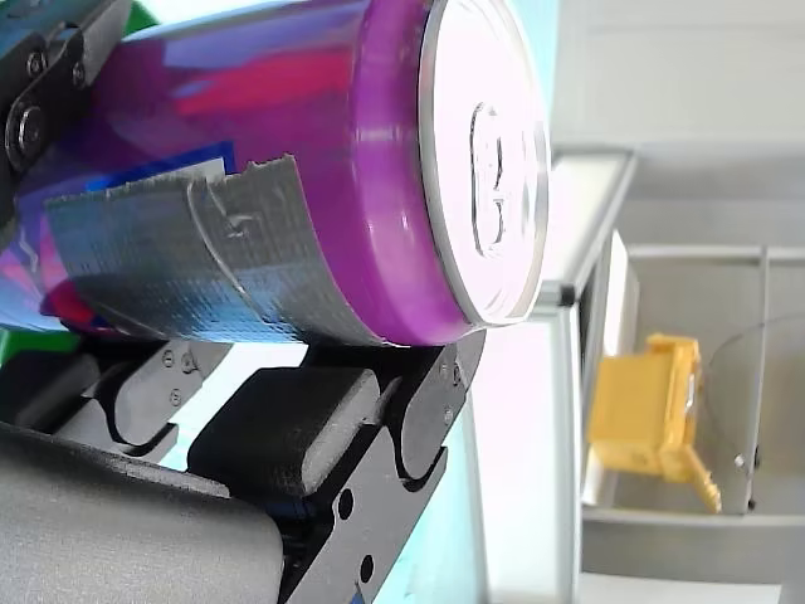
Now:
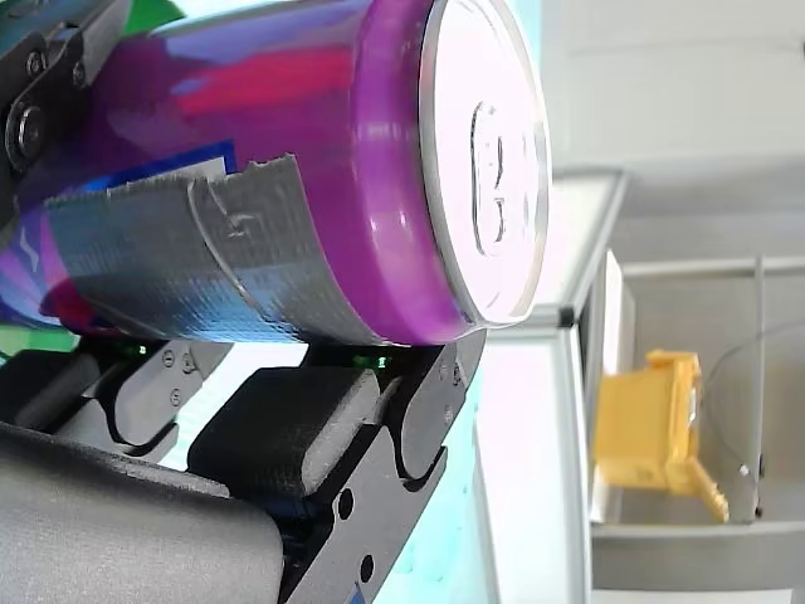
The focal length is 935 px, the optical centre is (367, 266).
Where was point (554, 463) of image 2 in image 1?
[547, 443]
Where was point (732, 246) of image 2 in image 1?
[739, 233]
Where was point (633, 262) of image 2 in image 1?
[639, 243]
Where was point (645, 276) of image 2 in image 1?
[651, 258]
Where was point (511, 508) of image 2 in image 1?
[503, 486]
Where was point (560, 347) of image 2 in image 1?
[559, 327]
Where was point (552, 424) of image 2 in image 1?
[548, 403]
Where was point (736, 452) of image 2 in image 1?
[732, 442]
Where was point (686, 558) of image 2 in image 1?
[677, 545]
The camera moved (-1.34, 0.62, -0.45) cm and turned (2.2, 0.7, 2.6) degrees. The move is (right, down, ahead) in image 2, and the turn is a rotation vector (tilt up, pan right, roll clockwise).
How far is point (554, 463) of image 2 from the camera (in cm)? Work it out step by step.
In image 1: (547, 443)
Lens distortion: too large to triangulate
Depth ~ 131.4 cm
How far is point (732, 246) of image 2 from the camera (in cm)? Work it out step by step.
In image 1: (739, 233)
Lens distortion: too large to triangulate
Depth ~ 174.0 cm
